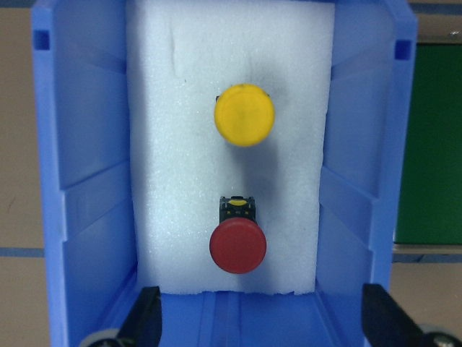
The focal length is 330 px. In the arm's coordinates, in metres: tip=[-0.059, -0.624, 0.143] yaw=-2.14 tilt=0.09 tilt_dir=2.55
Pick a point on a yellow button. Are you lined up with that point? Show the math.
Yellow button: at (244, 108)
Going straight down, the gripper lands at: (251, 241)
Offset right in the picture: about -0.004 m
Offset up in the picture: about 0.088 m
Picture right, in the arm's axes = (cos(yaw), sin(yaw)) = (cos(-2.14), sin(-2.14)) = (-0.539, -0.842)
Picture up, in the arm's axes = (-sin(yaw), cos(yaw)) = (0.842, -0.539)
Move = offset right * picture right + offset up * picture up = -0.004 * (-0.539, -0.842) + 0.088 * (0.842, -0.539) = (0.076, -0.044) m
New position = tip + move = (-0.059, -0.624) + (0.076, -0.044) = (0.017, -0.668) m
Length of the move = sqrt(0.076^2 + (-0.044)^2) = 0.088 m
Lined up (within 0.02 m)? 0.088 >= 0.02, so no
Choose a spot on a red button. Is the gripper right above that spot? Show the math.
Red button: at (238, 241)
Going straight down, the gripper lands at: (251, 241)
Offset right in the picture: about -0.009 m
Offset up in the picture: about -0.001 m
Picture right, in the arm's axes = (cos(yaw), sin(yaw)) = (cos(-2.14), sin(-2.14)) = (-0.539, -0.842)
Picture up, in the arm's axes = (-sin(yaw), cos(yaw)) = (0.842, -0.539)
Move = offset right * picture right + offset up * picture up = -0.009 * (-0.539, -0.842) + (-0.001) * (0.842, -0.539) = (0.004, 0.008) m
New position = tip + move = (-0.059, -0.624) + (0.004, 0.008) = (-0.055, -0.616) m
Length of the move = sqrt(0.004^2 + 0.008^2) = 0.009 m
Lined up (within 0.02 m)? 0.009 < 0.02, so yes
